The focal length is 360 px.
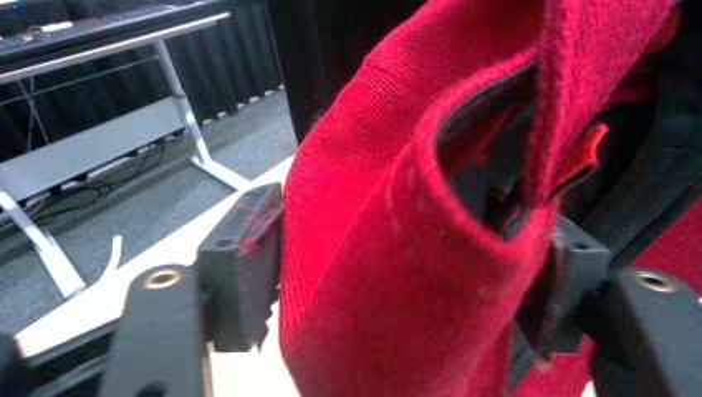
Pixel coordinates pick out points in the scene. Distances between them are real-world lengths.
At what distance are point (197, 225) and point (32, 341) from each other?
22.2cm

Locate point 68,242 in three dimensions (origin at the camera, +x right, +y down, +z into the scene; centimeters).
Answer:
(-119.1, 18.2, 150.3)

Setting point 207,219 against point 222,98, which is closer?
point 207,219

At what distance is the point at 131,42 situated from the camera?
39.07 inches

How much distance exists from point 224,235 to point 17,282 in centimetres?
179.6

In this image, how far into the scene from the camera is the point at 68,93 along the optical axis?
1638 millimetres

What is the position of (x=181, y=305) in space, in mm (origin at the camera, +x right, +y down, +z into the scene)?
(-30, 19, 63)

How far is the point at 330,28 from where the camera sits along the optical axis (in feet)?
4.50

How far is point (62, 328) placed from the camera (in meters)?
0.41

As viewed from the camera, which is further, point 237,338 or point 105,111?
point 105,111

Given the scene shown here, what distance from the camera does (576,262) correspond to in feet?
0.23

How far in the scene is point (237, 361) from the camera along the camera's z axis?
35.7 cm

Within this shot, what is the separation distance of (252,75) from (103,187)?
1147 millimetres

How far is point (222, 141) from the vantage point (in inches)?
82.49

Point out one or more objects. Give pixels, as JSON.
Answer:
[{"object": "cap", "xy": [398, 248]}]

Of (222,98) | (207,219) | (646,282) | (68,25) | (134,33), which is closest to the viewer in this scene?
(646,282)

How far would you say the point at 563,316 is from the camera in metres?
0.07

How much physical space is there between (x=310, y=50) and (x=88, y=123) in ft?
3.93
